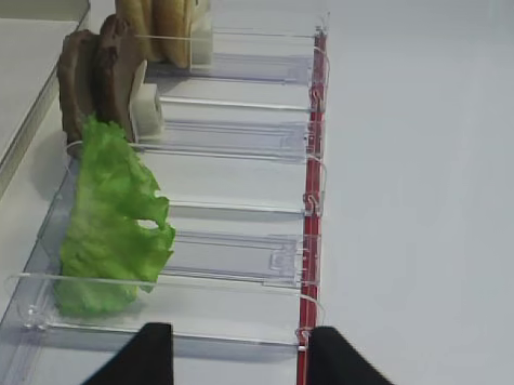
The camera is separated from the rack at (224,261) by 14 inches.
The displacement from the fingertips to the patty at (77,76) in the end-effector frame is 4 inches to the left, 2 inches up and 10 inches forward.
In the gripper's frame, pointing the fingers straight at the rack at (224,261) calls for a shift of 1 inch to the left and 3 inches down.
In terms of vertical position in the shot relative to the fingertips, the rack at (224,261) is further up.
